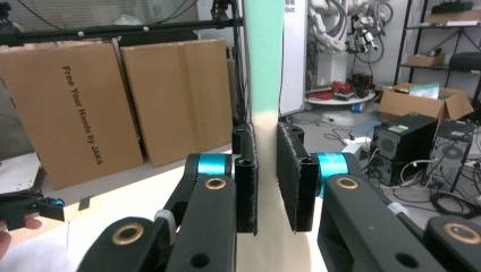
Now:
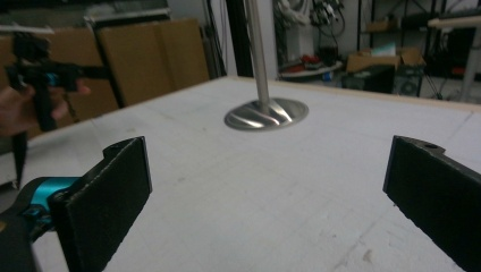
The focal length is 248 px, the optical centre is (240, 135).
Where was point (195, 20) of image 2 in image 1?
[222, 42]
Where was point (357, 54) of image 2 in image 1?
[394, 90]
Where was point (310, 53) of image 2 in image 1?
[341, 80]
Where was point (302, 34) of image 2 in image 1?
[335, 60]
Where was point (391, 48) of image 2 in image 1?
[435, 88]
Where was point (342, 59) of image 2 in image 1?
[375, 89]
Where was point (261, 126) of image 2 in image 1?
out of view
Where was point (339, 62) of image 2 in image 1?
[372, 94]
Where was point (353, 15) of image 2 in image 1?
[394, 44]
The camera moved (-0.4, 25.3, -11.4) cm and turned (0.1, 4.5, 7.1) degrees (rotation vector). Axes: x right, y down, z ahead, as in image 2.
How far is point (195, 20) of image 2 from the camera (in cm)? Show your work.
In image 1: (222, 42)
Lens distortion: small
Corrected for the turn = (222, 42) rotated by (-0.1, -4.5, -7.1) degrees = (191, 46)
Shift in y = 46 - 20 = 26 px
Pixels from centre = 46 - 135 = -89 px
Depth = (focal length * move down - pixels from centre * move ahead) / shift = (248 * 25.3 - (-89) * (-11.4)) / 26 = (6274.4 - 1014.6) / 26 = 5259.8 / 26 = 202.3 cm
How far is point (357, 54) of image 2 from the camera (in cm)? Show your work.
In image 1: (394, 90)
Lens distortion: small
Corrected for the turn = (394, 90) rotated by (-0.1, -4.5, -7.1) degrees = (362, 76)
Shift in y = 76 - 54 = 22 px
Pixels from centre = 76 - 135 = -59 px
Depth = (focal length * move down - pixels from centre * move ahead) / shift = (248 * 25.3 - (-59) * (-11.4)) / 22 = (6274.4 - 672.6) / 22 = 5601.8 / 22 = 254.6 cm
